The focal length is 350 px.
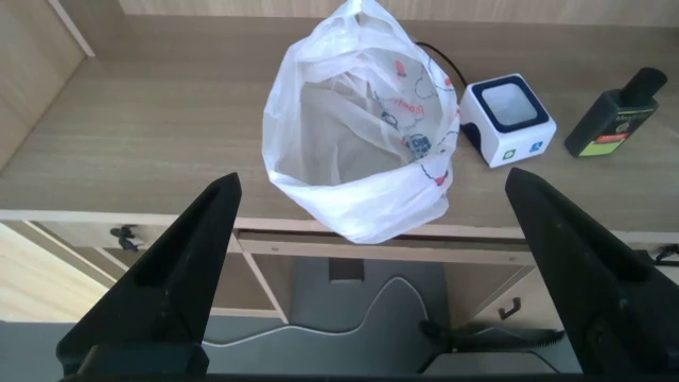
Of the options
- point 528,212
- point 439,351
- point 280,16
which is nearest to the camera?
point 528,212

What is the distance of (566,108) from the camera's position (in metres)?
0.575

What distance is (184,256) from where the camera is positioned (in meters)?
0.089

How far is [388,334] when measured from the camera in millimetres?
1063

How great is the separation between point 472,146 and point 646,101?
0.207 meters

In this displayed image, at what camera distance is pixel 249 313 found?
3.384 feet

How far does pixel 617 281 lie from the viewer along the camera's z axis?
78 mm

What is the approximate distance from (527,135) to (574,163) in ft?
0.337

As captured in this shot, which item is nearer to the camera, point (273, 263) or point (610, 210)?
point (610, 210)

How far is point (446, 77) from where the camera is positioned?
1.638 ft

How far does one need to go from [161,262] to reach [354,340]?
1.050 meters

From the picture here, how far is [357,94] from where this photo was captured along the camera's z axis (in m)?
0.576

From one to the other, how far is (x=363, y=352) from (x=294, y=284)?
0.294 metres

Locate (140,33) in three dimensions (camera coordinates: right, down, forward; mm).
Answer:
(-383, -324, 688)

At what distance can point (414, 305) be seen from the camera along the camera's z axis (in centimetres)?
110.6

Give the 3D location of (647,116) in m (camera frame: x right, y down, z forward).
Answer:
(0.397, -0.107, 0.450)

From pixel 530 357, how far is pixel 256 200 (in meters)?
0.992

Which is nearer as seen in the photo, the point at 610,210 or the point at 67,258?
the point at 610,210

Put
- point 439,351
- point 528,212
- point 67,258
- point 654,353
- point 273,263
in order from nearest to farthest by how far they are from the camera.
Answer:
point 654,353, point 528,212, point 67,258, point 273,263, point 439,351

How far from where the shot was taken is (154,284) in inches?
3.28

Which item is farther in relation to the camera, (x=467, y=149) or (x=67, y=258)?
(x=67, y=258)

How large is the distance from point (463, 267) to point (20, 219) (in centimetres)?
93.8

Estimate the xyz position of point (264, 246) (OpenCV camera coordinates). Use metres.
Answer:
(-0.115, 0.075, 0.563)
